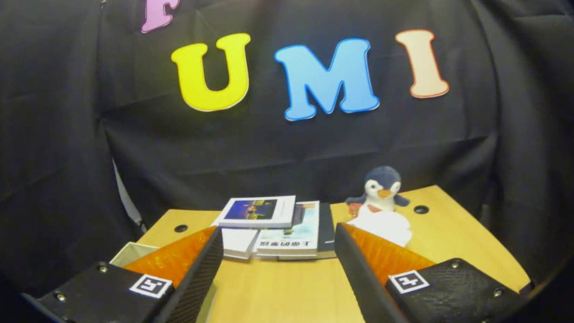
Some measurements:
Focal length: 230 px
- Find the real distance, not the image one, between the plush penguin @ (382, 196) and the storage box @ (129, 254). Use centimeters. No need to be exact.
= 67
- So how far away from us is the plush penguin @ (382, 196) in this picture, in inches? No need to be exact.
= 21
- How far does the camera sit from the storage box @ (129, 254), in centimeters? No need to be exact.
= 41
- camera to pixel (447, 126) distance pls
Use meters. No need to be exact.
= 0.67
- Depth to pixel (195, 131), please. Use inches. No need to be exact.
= 31
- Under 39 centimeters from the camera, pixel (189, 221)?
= no
